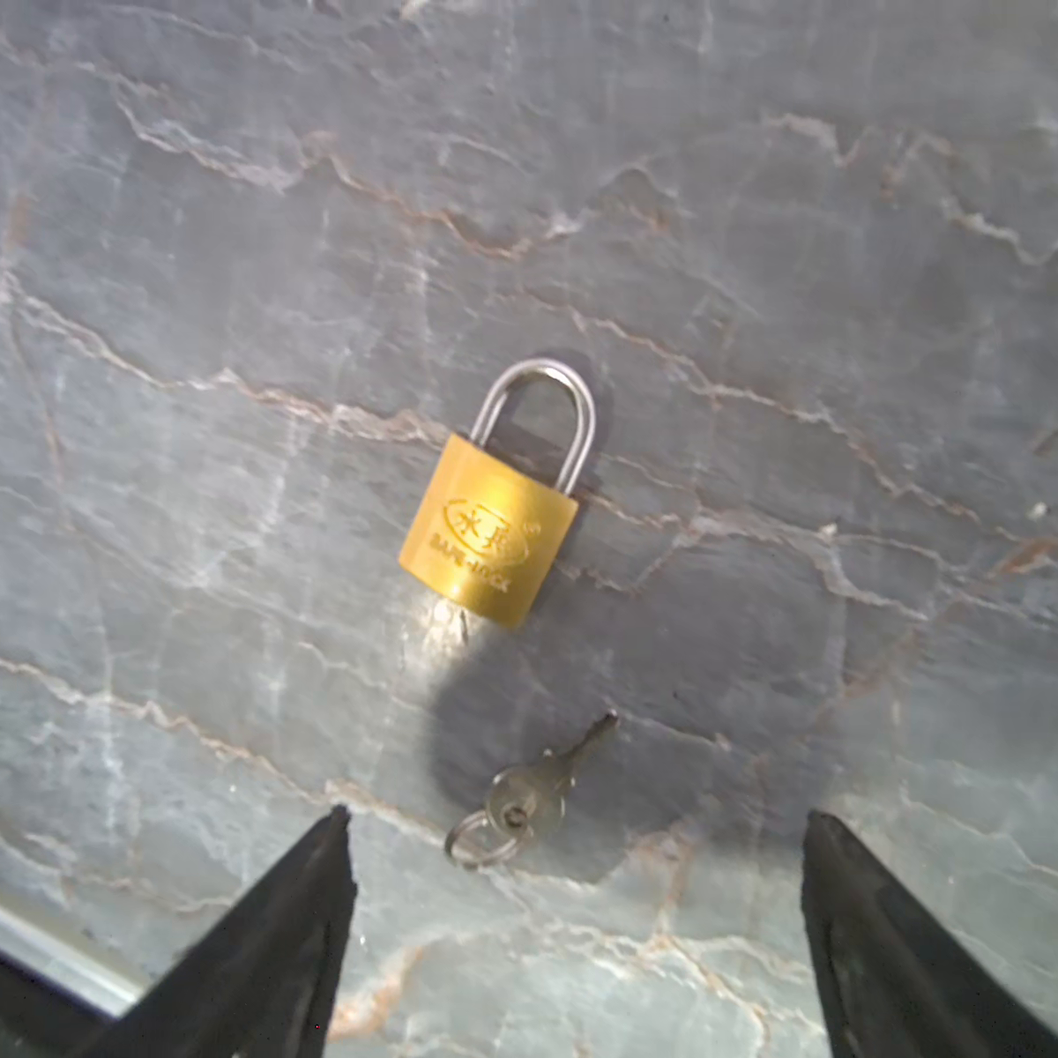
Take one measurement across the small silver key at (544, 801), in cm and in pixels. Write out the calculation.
True size ≈ 1.3 cm
Opposite edges: (519, 765), (559, 823)
Size in pixels = √((559 - 519)² + (823 - 765)²) = 70 px
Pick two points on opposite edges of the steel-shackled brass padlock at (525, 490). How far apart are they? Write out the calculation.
True size ≈ 2.4 cm
Opposite edges: (444, 451), (574, 515)
Size in pixels = √((574 - 444)² + (515 - 451)²) = 145 px
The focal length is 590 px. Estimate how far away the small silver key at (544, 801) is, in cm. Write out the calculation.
Depth = focal length · true size / size in pixels = 590 · 1.3 / 70 = 11.0 cm
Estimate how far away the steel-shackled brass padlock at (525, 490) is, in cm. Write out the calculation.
Depth = focal length · true size / size in pixels = 590 · 2.4 / 145 = 9.8 cm
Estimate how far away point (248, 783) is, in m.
0.124
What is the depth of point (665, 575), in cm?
10.9
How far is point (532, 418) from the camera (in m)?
0.109
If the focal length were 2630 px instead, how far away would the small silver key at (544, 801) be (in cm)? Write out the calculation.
Depth = focal length · true size / size in pixels = 2630 · 1.3 / 70 = 48.8 cm
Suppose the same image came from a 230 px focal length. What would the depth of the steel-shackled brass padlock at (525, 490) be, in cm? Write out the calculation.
Depth = focal length · true size / size in pixels = 230 · 2.4 / 145 = 3.8 cm
